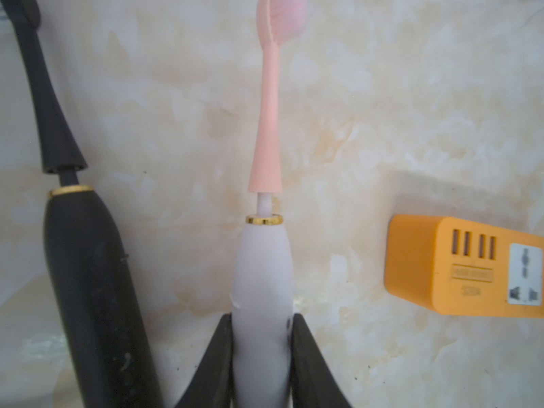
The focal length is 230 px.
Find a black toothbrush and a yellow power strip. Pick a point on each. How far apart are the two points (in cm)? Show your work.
Black toothbrush: pixel (86, 255), depth ~ 8.1 cm
Yellow power strip: pixel (467, 268), depth ~ 12.6 cm
Difference in the image plane ~ 17.6 cm
Depth difference = 12.6 - 8.1 = 4.5 cm
Straight-line distance = sqrt(difference in the image plane**2 + depth difference**2) = sqrt(17.6**2 + 4.5**2) = 18.2 cm
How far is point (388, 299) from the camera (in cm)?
14.6
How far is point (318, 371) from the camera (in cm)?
6.6
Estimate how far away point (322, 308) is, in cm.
13.1
